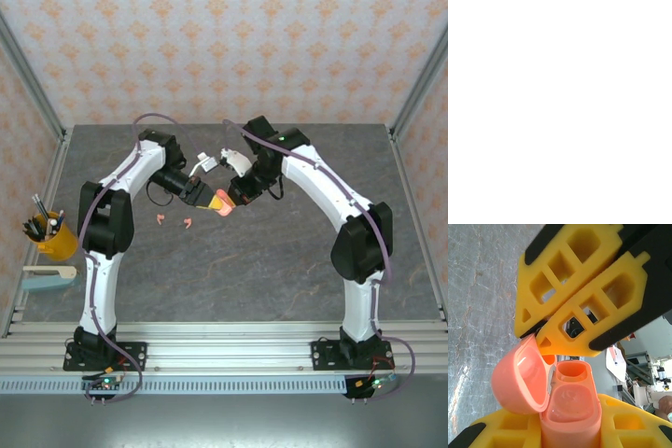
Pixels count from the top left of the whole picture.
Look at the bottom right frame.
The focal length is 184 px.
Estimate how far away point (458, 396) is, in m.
0.221
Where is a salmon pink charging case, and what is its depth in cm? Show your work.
Position in the image: (571, 410)
Opposite edges: (510, 350), (599, 439)
Apparent span = sqrt((599 - 510)**2 + (439 - 350)**2) = 126 px
Actual span ~ 4.0 cm
Distance from the camera = focal length * actual span / apparent span = 184 * 4.0 / 126 = 5.8 cm
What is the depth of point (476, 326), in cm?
26.7
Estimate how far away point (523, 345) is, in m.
0.067
